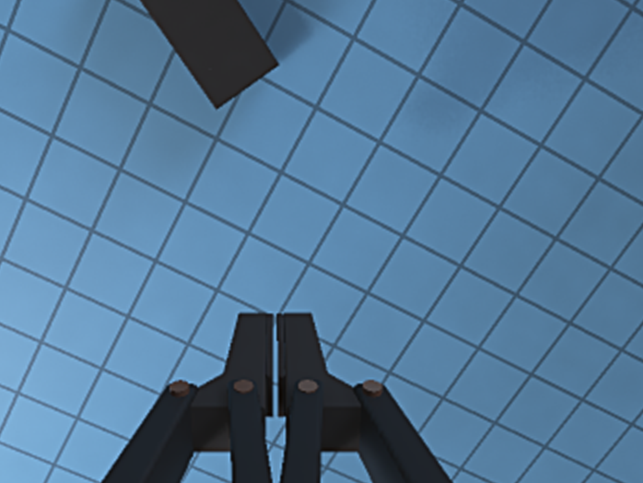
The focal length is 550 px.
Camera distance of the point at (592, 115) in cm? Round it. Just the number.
28

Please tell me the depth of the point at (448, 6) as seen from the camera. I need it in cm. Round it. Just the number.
26

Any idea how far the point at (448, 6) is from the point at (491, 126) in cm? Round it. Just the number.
6

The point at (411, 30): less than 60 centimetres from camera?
yes

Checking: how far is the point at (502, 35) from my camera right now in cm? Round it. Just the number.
26

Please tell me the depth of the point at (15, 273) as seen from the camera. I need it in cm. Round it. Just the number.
27

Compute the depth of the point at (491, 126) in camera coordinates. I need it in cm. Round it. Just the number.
28

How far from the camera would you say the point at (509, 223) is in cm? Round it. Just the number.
29

